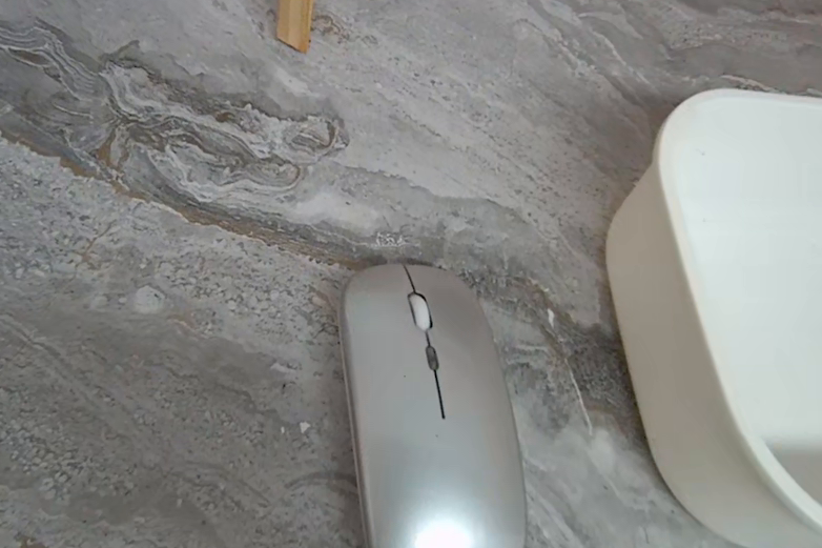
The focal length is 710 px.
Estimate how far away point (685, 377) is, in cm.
23.6
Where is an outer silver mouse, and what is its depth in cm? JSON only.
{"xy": [428, 394], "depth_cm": 23.3}
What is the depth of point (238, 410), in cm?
24.0
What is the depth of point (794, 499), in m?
0.201
